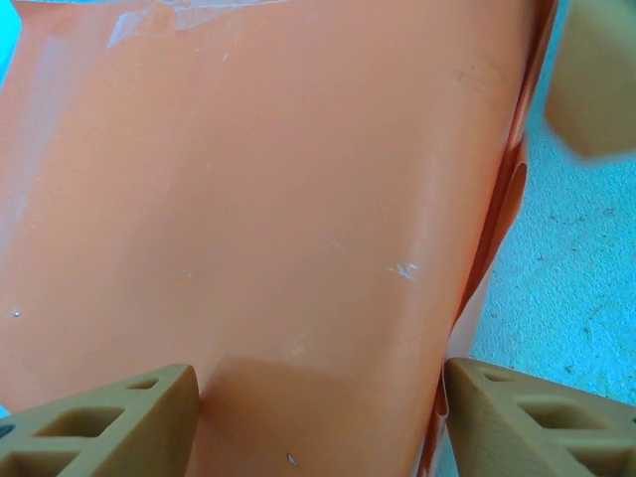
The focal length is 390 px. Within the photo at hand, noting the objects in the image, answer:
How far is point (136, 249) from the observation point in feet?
0.366

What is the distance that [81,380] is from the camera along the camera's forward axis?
110 mm

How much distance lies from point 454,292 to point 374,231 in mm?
21

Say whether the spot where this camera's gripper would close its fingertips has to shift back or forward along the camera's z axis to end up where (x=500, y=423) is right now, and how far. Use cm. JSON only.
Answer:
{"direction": "back", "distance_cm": 2.8}

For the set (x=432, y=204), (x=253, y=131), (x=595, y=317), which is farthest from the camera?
(x=595, y=317)

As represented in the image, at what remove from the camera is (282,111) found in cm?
9.8

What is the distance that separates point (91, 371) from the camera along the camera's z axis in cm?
10.9

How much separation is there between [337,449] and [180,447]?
3.4cm

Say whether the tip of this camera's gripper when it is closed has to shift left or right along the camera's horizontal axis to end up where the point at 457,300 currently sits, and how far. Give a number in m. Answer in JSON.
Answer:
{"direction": "right", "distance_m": 0.029}

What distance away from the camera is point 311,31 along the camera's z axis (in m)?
0.100

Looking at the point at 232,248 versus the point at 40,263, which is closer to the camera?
the point at 232,248

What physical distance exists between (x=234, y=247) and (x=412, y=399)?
0.176ft

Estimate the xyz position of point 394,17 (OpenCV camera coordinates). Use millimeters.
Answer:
(19, -52, 91)

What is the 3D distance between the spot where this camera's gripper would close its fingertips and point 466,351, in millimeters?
66

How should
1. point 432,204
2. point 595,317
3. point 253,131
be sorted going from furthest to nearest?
point 595,317 > point 253,131 > point 432,204

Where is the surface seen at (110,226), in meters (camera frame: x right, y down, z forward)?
(-0.062, -0.003, 0.118)

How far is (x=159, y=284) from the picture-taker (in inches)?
4.15

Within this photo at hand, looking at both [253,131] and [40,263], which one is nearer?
[253,131]

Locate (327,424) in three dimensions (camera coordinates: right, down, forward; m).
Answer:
(0.003, 0.038, 0.078)

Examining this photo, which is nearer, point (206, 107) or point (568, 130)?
point (568, 130)

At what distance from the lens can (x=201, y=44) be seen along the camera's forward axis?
0.116 meters

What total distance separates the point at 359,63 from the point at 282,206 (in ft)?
0.128

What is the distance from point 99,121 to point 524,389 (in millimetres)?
141

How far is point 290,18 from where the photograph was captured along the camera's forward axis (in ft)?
0.339

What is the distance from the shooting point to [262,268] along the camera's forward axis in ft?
0.304

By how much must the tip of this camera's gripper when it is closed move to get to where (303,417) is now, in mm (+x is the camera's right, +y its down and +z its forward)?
(-3, 4, -13)
